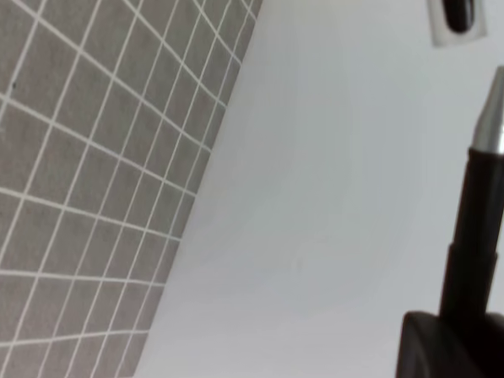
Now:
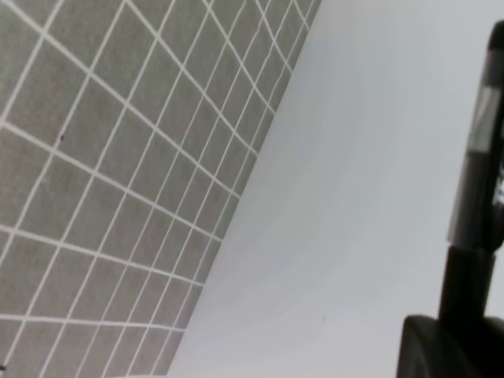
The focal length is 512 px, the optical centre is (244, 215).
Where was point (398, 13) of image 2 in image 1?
out of view
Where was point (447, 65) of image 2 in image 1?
out of view
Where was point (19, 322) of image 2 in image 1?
out of view
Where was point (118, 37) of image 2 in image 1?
out of view
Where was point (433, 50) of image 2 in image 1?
out of view
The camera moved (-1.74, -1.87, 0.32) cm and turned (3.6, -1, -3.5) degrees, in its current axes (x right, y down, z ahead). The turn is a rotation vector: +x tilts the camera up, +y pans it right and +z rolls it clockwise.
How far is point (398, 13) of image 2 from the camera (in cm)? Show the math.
Same point in image 1: out of view, so can't triangulate
Depth ≈ 53.0 cm
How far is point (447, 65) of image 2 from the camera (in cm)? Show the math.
Same point in image 1: out of view, so can't triangulate
Depth ≈ 49.1 cm
